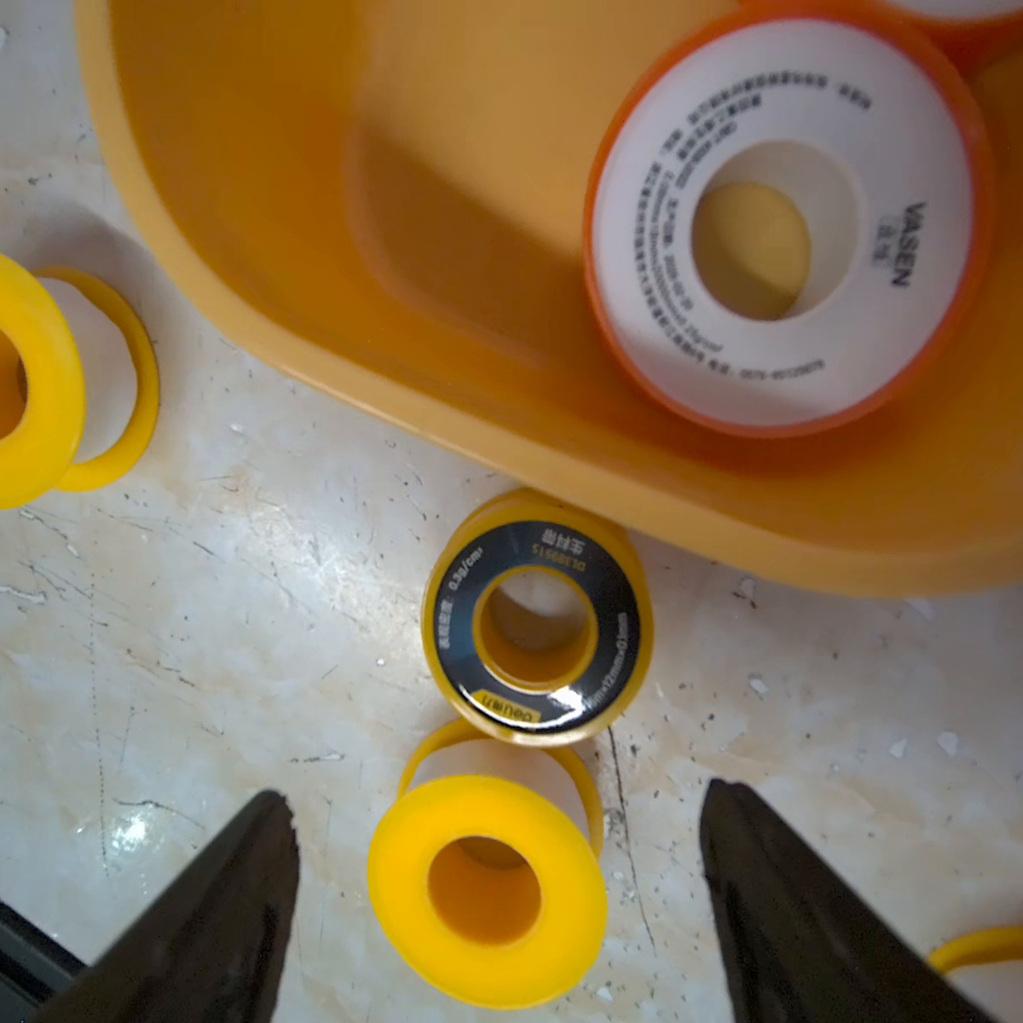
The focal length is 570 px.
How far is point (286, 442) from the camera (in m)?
0.155
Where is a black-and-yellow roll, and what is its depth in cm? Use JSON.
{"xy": [534, 694], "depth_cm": 13.6}
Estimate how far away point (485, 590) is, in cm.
13.5
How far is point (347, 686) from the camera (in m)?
0.163
